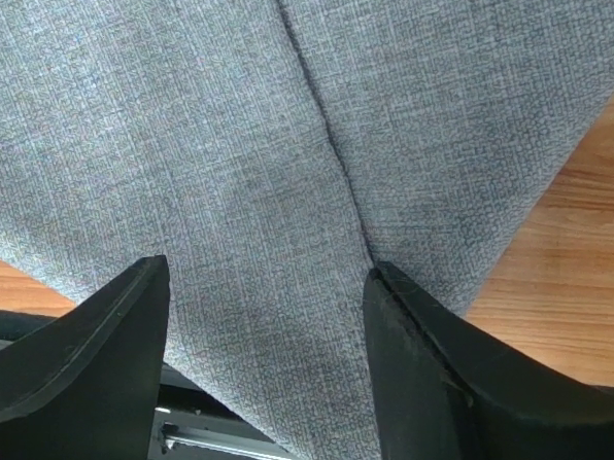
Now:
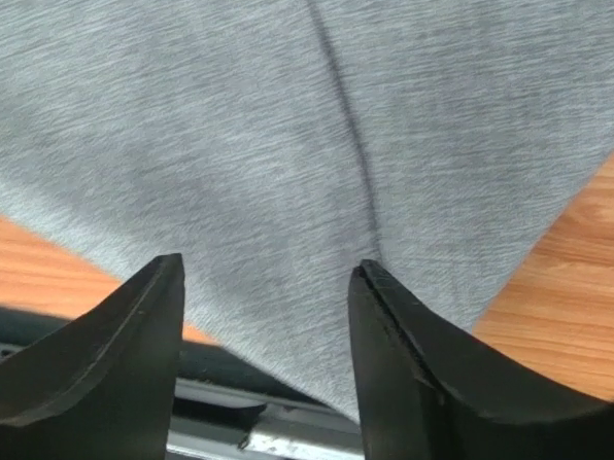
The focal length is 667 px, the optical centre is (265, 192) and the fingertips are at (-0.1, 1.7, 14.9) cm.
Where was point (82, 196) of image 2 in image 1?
[45, 217]
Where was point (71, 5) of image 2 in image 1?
[8, 5]
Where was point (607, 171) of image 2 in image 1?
out of view
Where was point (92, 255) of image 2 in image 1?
[53, 282]
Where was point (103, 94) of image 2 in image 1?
[55, 103]
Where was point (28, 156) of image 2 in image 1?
out of view
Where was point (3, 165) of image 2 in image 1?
out of view
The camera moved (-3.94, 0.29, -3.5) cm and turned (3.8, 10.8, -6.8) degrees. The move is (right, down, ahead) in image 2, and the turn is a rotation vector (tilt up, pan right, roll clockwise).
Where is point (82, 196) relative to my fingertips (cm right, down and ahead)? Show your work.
Same point in image 1: (45, 217)
Lens distortion: small
With the camera's turn undone = (45, 217) rotated by (-3.8, -10.8, 6.8) degrees = (-111, 229)
Parallax in x = -111 - 82 = -193 px
Pixels from centre = -111 - 265 = -376 px
Depth = (focal length * move right - pixels from centre * move ahead) / parallax = (667 * (-3.94) - (-376) * (-3.5)) / (-193) = (-2627.98 - 1316) / (-193) = -3943.98 / (-193) = 20.4 cm
Right of the camera = (x - centre x) * depth / focal length = (82 - 265) * 20.4 / 667 = -5.6 cm
Down from the camera = (y - centre y) * depth / focal length = (196 - 192) * 20.4 / 667 = 0.1 cm
Offset = (right, down, depth) - fingertips = (-5.6, 0.1, 20.4) - (-0.1, 1.7, 14.9) = (-5.5, -1.6, 5.5) cm
Is that point where the fingertips would close? no
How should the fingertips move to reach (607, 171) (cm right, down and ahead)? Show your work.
Same point in image 1: out of view, so can't triangulate
Depth: about 18.4 cm
Right of the camera = (x - centre x) * depth / focal length = (607 - 265) * 18.4 / 667 = 9.4 cm
Down from the camera = (y - centre y) * depth / focal length = (171 - 192) * 18.4 / 667 = -0.6 cm
Offset = (right, down, depth) - fingertips = (9.4, -0.6, 18.4) - (-0.1, 1.7, 14.9) = (9.5, -2.3, 3.5) cm
Is that point where the fingertips would close? no
